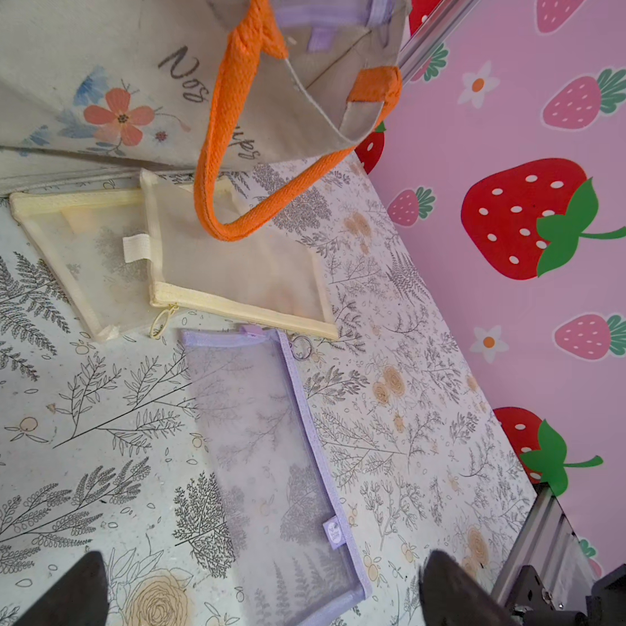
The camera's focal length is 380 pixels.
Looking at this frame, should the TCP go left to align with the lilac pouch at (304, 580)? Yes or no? No.
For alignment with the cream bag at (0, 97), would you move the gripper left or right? left
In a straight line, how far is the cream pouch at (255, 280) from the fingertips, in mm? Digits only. 319
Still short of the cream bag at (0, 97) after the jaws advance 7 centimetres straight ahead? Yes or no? Yes.
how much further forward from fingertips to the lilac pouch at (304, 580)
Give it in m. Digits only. 0.119
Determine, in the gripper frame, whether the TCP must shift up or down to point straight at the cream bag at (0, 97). up
